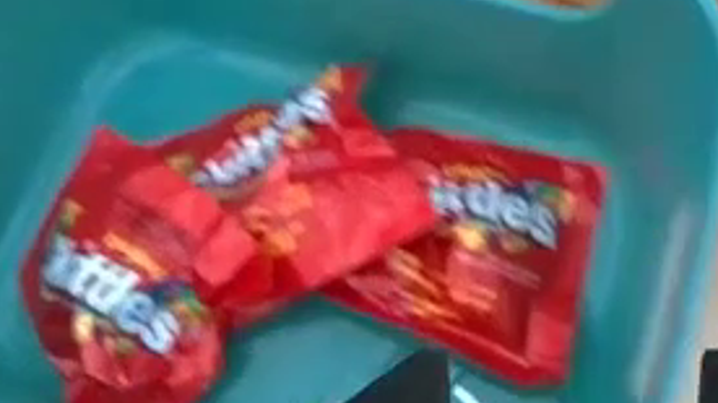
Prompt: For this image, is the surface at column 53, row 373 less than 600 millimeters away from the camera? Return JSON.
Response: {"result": true}

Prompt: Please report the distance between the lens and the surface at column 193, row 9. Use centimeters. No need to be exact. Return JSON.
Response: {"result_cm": 28}

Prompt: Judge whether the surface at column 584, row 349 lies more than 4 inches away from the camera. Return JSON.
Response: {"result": true}

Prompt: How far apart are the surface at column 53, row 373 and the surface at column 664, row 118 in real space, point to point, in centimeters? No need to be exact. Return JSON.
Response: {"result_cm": 18}

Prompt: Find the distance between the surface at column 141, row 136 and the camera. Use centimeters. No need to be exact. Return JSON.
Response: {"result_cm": 28}

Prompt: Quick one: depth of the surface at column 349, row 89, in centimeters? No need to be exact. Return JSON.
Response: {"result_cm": 25}

